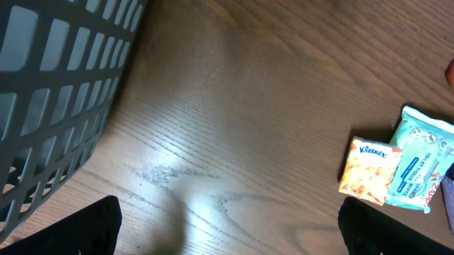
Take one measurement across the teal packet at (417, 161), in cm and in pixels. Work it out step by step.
Physical size ~ 11.7 cm
Edges: (401, 206), (434, 119)
Apparent size = sqrt((434 - 401)**2 + (206 - 119)**2) = 93 px
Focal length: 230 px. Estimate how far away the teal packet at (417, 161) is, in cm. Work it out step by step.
Depth = focal length * physical size / apparent size = 230 * 11.7 / 93 = 28.9 cm
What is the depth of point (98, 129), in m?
0.24
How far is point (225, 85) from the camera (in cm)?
28.5
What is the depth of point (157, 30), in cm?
26.8
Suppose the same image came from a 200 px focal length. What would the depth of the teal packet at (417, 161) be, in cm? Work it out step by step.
Depth = focal length * physical size / apparent size = 200 * 11.7 / 93 = 25.2 cm
